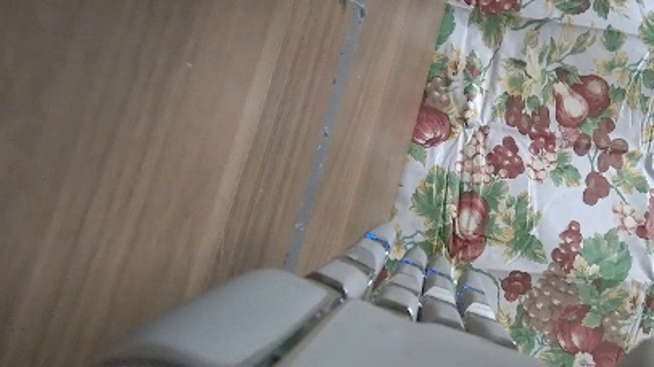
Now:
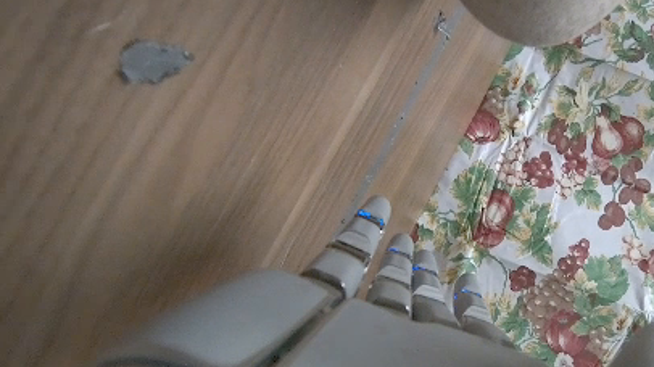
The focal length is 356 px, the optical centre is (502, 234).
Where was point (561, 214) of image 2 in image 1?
[541, 201]
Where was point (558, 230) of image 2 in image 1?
[542, 220]
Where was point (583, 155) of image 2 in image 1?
[550, 129]
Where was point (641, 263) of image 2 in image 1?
[639, 229]
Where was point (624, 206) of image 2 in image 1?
[605, 174]
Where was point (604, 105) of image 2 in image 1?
[559, 69]
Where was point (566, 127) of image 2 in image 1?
[523, 104]
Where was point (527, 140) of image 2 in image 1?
[484, 129]
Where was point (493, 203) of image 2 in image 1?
[464, 209]
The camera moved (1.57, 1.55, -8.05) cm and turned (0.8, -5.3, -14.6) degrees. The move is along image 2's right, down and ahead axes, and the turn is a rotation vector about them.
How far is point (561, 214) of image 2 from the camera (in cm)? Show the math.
In image 1: (541, 201)
Lens distortion: small
Without the rotation = (541, 201) rotated by (-0.8, 5.3, 14.6) degrees = (581, 221)
Disparity in x = 581 − 561 = 20 px
Pixels from centre = 581 − 502 = 79 px
Depth = (focal length × move right − pixels from centre × move ahead) / disparity = (356 × 1.57 − 79 × (-8.05)) / 20 = (558.92 − (-635.95)) / 20 = 1194.87 / 20 = 59.7 cm
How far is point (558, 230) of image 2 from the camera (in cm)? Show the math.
In image 1: (542, 220)
Lens distortion: small
Without the rotation = (542, 220) rotated by (-0.8, 5.3, 14.6) degrees = (577, 240)
Disparity in x = 577 − 558 = 19 px
Pixels from centre = 577 − 502 = 75 px
Depth = (focal length × move right − pixels from centre × move ahead) / disparity = (356 × 1.57 − 75 × (-8.05)) / 19 = (558.92 − (-603.75)) / 19 = 1162.67 / 19 = 61.2 cm
